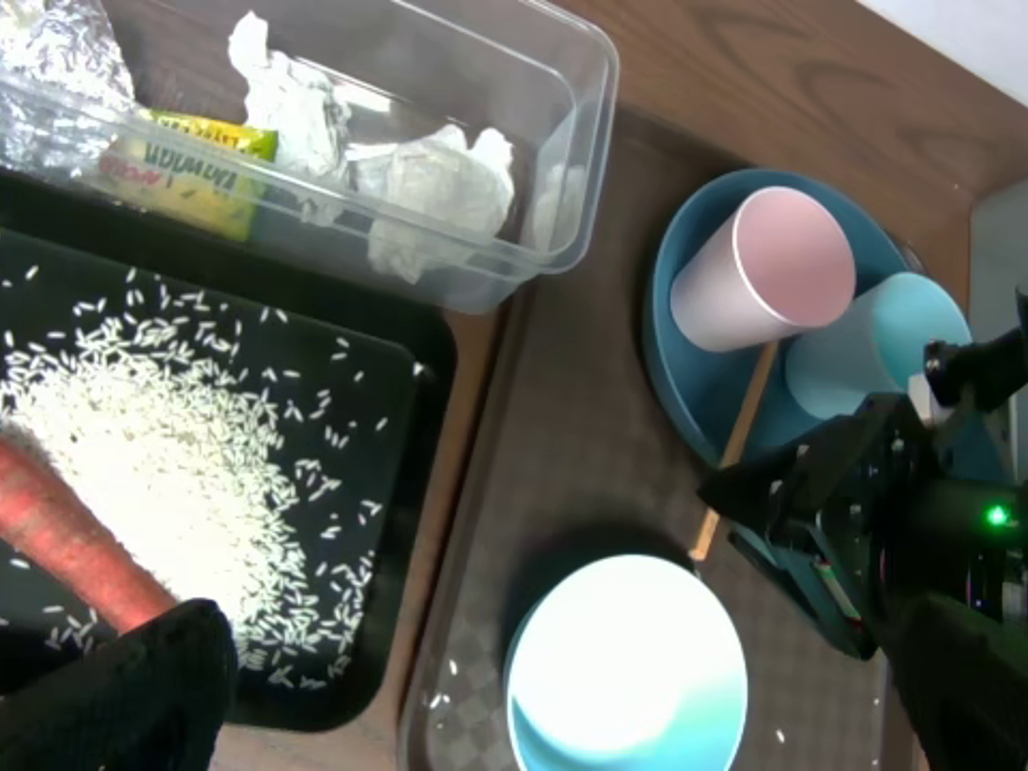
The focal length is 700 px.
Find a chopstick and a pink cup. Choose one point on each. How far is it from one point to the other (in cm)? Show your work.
Chopstick: at (739, 431), depth: about 36.6 cm
Pink cup: at (763, 285), depth: about 34.7 cm
Difference in the image plane: about 7.4 cm
Depth difference = 36.6 - 34.7 = 1.9 cm
Total distance = sqrt(difference in the image plane^2 + depth difference^2) = sqrt(7.4^2 + 1.9^2) = 7.6 cm
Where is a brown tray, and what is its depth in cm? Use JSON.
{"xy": [583, 478], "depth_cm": 37.7}
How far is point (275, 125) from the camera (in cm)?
33.5
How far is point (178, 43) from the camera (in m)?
0.349
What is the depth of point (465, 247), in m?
0.286
